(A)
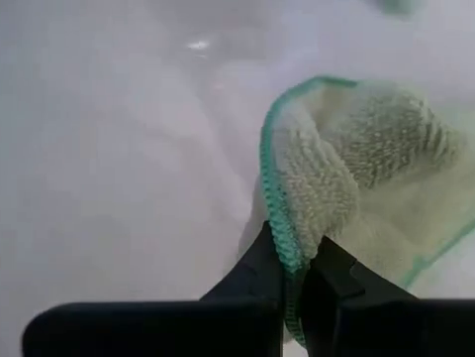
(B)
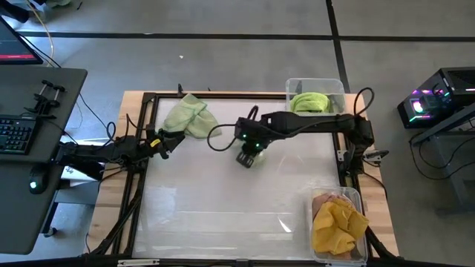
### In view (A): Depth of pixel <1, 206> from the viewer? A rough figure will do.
14 inches

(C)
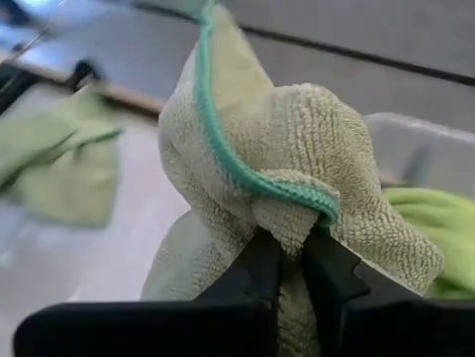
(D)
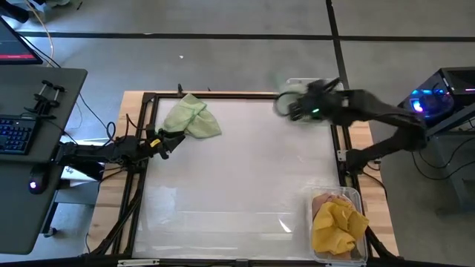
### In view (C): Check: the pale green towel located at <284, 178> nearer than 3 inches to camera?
no

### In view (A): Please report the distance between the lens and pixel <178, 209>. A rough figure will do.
12 inches

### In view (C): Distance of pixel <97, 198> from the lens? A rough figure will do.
20 inches

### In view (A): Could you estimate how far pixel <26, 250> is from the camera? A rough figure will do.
14 inches

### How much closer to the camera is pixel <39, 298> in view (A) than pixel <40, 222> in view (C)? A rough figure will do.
6 inches

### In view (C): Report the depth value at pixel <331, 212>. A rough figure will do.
4 inches

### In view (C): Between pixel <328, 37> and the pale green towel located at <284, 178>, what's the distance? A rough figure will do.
90 inches

